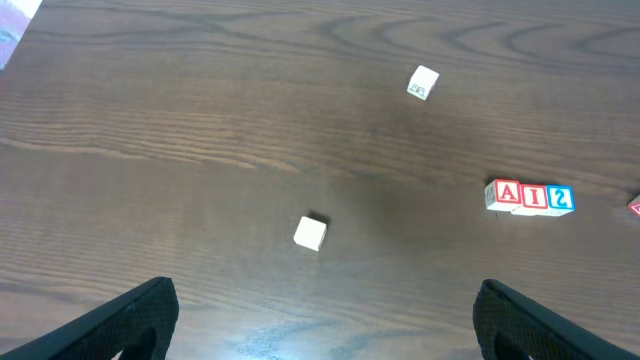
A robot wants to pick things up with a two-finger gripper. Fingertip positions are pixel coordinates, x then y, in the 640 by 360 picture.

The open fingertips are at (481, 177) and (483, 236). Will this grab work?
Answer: No

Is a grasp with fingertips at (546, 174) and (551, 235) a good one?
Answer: Yes

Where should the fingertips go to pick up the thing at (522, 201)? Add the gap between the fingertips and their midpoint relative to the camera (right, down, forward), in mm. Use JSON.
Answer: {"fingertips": [[508, 230], [511, 172]], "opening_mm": 79, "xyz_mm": [236, 25, 408]}

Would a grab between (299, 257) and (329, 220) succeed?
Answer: Yes

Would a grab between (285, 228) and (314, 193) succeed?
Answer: No

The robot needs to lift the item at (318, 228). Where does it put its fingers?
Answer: [[292, 228], [331, 243]]

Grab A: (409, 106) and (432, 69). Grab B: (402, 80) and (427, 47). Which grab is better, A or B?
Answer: A

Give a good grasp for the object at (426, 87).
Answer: [[405, 78], [436, 95]]

